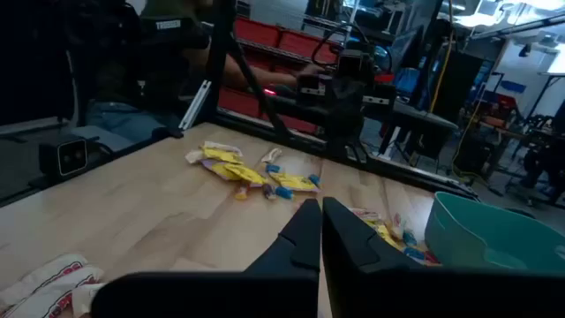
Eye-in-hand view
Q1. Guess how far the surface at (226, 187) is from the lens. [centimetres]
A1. 47.5 centimetres

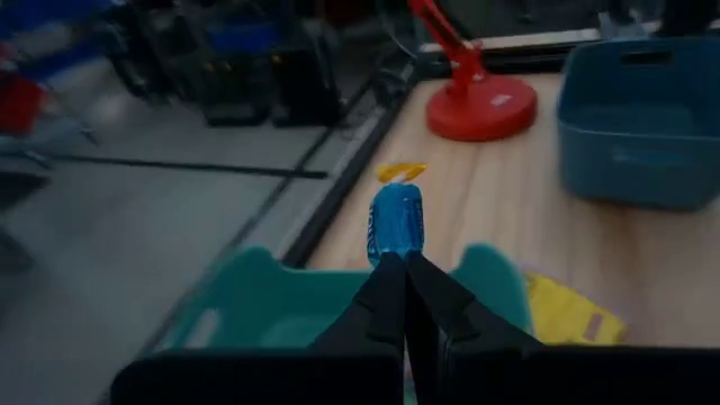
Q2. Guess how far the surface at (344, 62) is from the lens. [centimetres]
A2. 329.2 centimetres

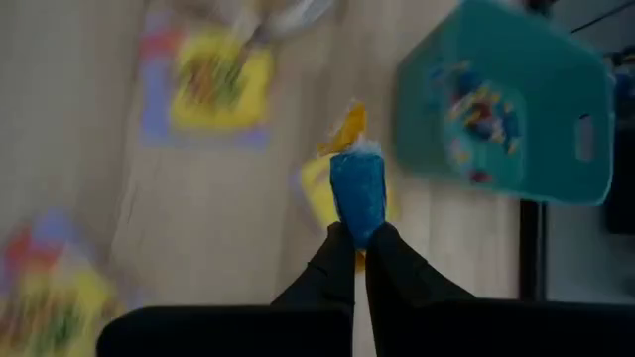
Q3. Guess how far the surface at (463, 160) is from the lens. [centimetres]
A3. 31.8 centimetres

